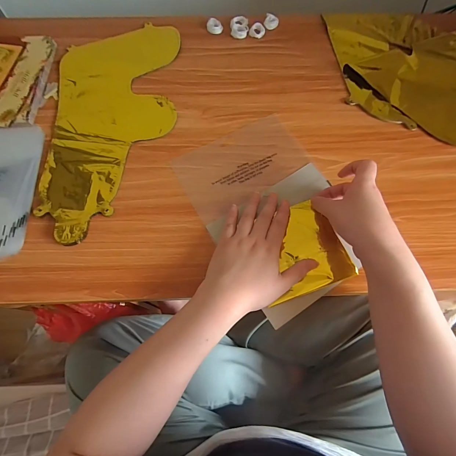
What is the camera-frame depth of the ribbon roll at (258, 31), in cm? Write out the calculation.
Opposite edges: (248, 31), (265, 31)
Real span across the view ≈ 3.2 cm
Apparent span = 265 − 248 = 17 px
Focal length ≈ 270 px
Depth = focal length × real span / apparent span = 270 × 3.2 / 17 = 50.8 cm
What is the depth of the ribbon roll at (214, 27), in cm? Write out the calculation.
Opposite edges: (214, 17), (214, 34)
Real span across the view ≈ 3.4 cm
Apparent span = 34 − 17 = 17 px
Depth = focal length × real span / apparent span = 270 × 3.4 / 17 = 54.0 cm
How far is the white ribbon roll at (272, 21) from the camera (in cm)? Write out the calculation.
Opposite edges: (269, 13), (269, 30)
Real span across the view ≈ 3.4 cm
Apparent span = 30 − 13 = 17 px
Depth = focal length × real span / apparent span = 270 × 3.4 / 17 = 54.0 cm
